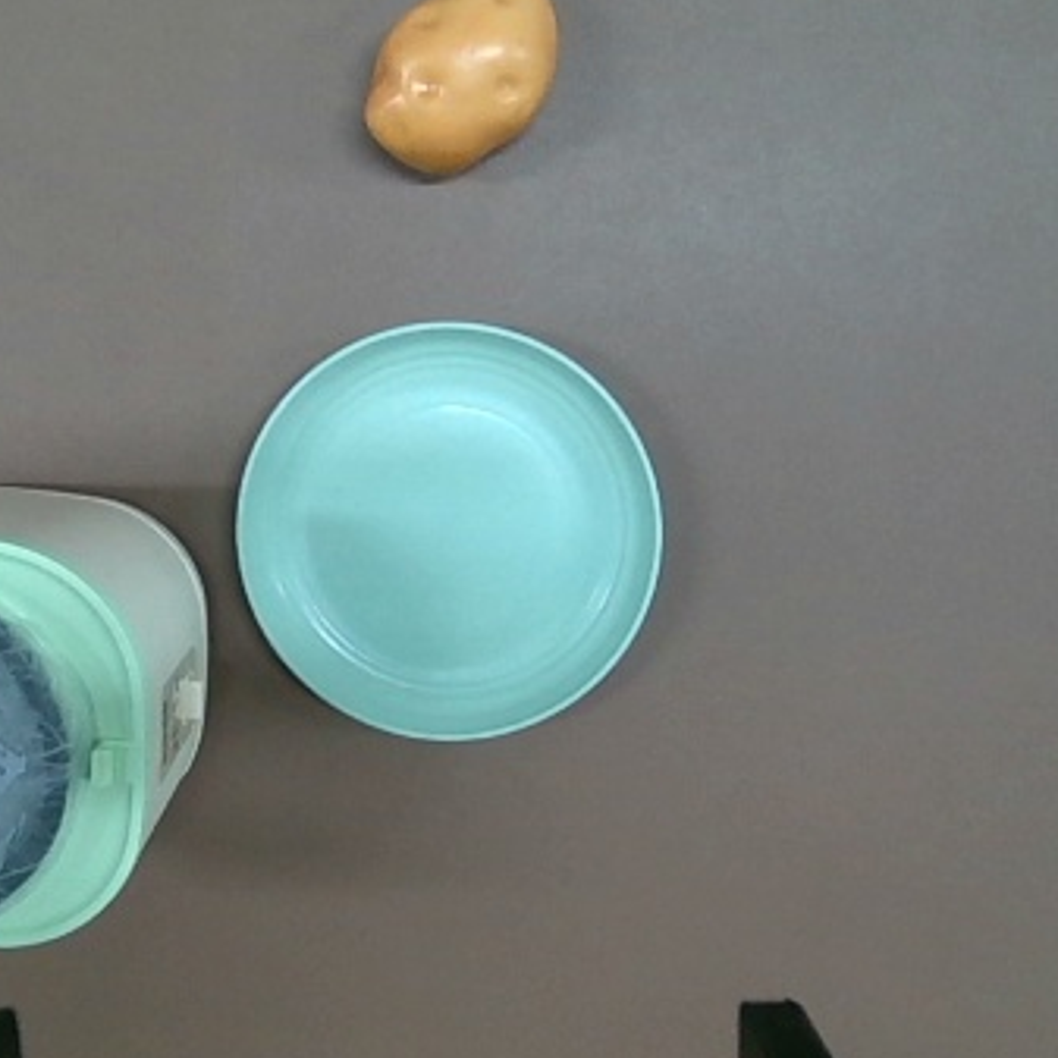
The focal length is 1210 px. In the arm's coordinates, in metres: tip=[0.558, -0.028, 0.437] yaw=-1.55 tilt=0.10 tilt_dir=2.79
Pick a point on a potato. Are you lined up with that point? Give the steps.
Potato: at (466, 64)
Where the gripper would land: (484, 488)
Gap right in the image: about -0.003 m
Gap up in the image: about 0.184 m
Image right, in the arm's axes = (cos(yaw), sin(yaw)) = (cos(-1.55), sin(-1.55)) = (0.021, -1.000)
Image up, in the arm's axes = (-sin(yaw), cos(yaw)) = (1.000, 0.021)
Move = gap right * image right + gap up * image up = -0.003 * (0.021, -1.000) + 0.184 * (1.000, 0.021) = (0.184, 0.007) m
Goal = tip + move = (0.558, -0.028) + (0.184, 0.007) = (0.742, -0.021) m
Length of the move = sqrt(0.184^2 + 0.007^2) = 0.184 m
Lined up (within 0.02 m)? 0.184 >= 0.02, so no
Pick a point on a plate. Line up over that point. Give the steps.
Plate: at (450, 525)
Where the gripper would land: (484, 488)
Gap right in the image: about -0.017 m
Gap up in the image: about -0.018 m
Image right, in the arm's axes = (cos(yaw), sin(yaw)) = (cos(-1.55), sin(-1.55)) = (0.021, -1.000)
Image up, in the arm's axes = (-sin(yaw), cos(yaw)) = (1.000, 0.021)
Move = gap right * image right + gap up * image up = -0.017 * (0.021, -1.000) + (-0.018) * (1.000, 0.021) = (-0.018, 0.017) m
Goal = tip + move = (0.558, -0.028) + (-0.018, 0.017) = (0.540, -0.011) m
Length of the move = sqrt((-0.018)^2 + 0.017^2) = 0.025 m
Lined up already (within 0.02 m)? 0.025 >= 0.02, so no
